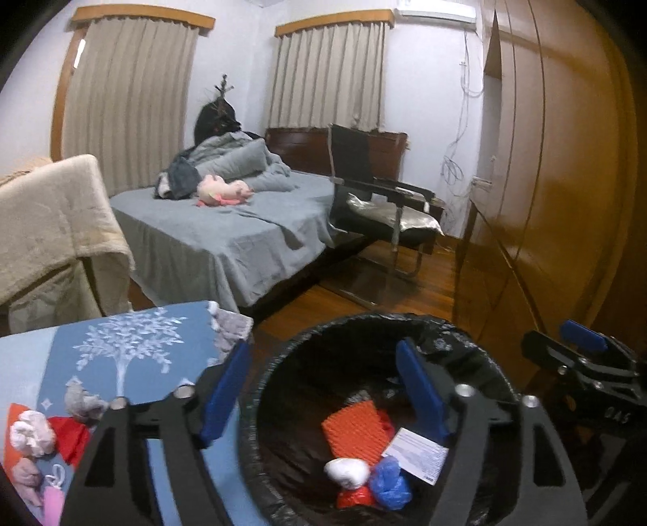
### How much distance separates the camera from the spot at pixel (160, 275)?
102.7 cm

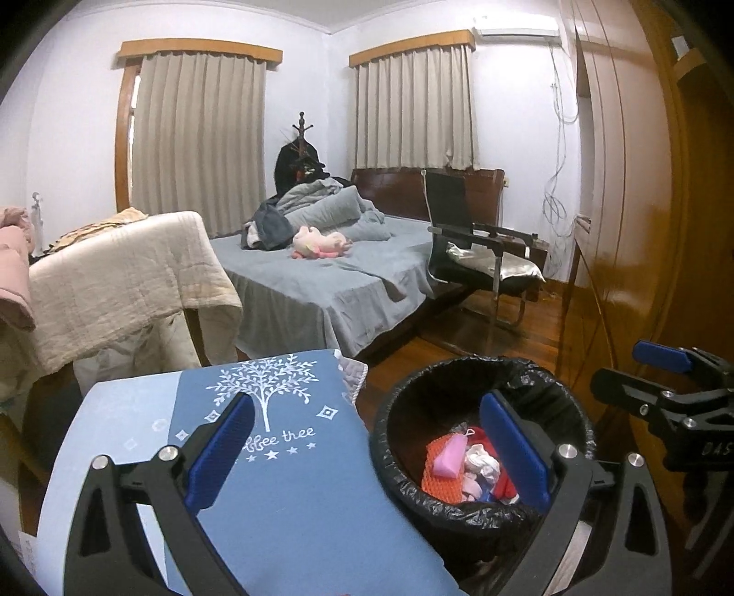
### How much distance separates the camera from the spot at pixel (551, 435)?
35.8 cm

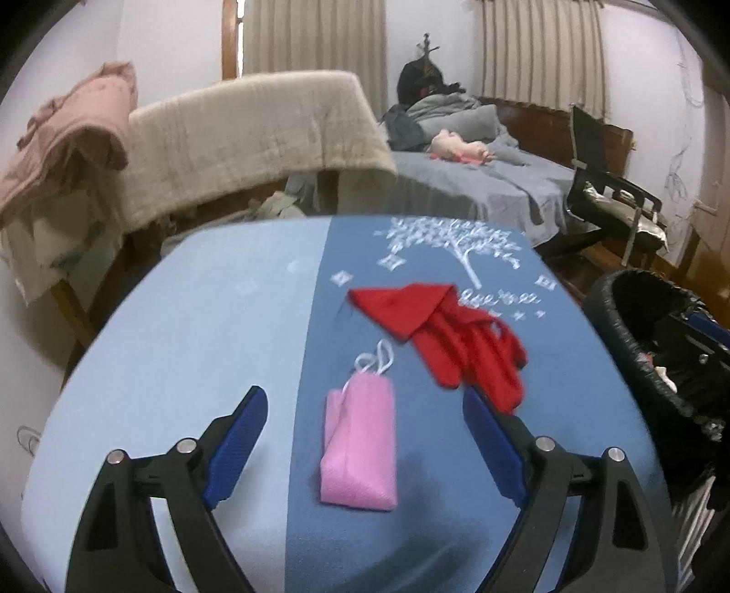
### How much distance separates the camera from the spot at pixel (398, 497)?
12.9 cm

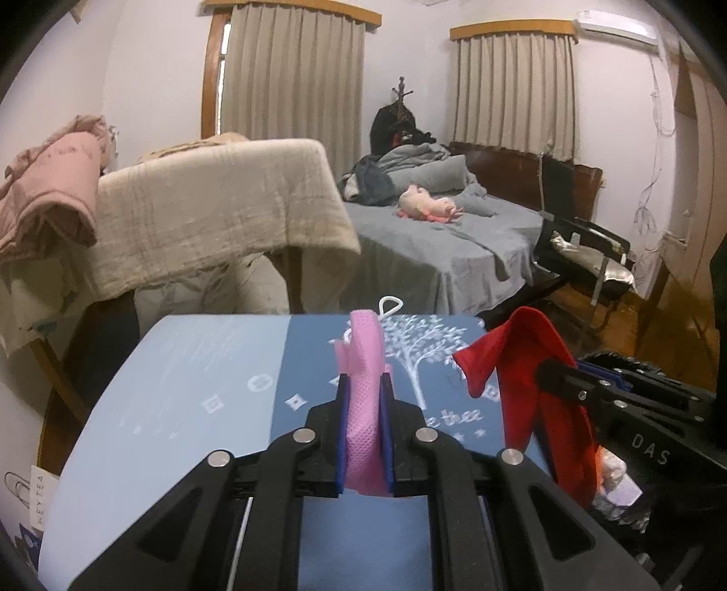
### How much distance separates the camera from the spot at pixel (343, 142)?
250.0 cm

